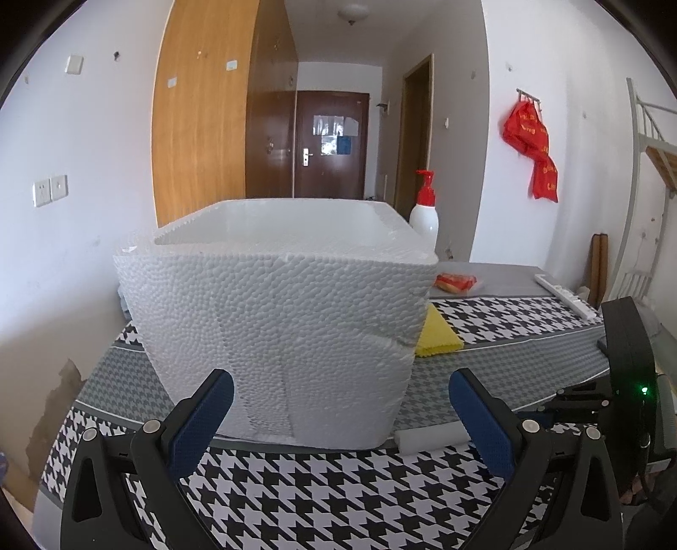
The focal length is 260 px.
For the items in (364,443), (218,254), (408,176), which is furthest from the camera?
(408,176)

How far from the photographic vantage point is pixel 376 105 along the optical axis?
3022mm

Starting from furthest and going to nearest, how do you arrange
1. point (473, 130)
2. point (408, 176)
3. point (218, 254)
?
1. point (408, 176)
2. point (473, 130)
3. point (218, 254)

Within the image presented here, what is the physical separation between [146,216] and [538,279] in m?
1.725

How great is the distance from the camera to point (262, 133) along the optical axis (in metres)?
1.415

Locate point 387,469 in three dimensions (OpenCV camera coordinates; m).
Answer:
(0.037, 0.138, 0.170)

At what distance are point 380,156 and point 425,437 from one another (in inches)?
144.97

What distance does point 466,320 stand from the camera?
35.9 cm

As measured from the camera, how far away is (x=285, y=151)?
2579 mm

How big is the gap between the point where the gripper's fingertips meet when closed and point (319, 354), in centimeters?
1.1

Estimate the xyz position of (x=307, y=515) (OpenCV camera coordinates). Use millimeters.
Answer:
(-23, 155, 133)

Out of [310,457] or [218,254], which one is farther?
[310,457]

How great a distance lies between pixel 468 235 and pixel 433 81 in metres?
1.384

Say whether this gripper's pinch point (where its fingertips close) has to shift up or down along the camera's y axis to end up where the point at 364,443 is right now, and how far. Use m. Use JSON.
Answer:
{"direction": "down", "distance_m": 0.080}

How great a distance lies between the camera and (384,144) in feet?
9.838

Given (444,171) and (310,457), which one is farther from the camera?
(444,171)

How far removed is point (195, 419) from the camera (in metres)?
0.071

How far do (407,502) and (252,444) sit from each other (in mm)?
132

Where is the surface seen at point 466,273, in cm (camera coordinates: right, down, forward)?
(26.9, -4.4, 51.4)

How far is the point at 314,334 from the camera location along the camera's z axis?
12.5 centimetres

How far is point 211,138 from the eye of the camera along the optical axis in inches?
41.67

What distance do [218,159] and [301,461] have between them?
1404 mm

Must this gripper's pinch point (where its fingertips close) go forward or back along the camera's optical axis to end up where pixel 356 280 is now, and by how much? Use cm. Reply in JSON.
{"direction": "back", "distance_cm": 2.0}

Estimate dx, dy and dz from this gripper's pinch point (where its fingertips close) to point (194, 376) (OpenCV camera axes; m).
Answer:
(-0.095, 0.018, 0.013)

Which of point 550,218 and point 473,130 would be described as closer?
point 473,130

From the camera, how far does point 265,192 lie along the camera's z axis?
1745mm

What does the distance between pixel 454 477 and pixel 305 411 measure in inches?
5.29
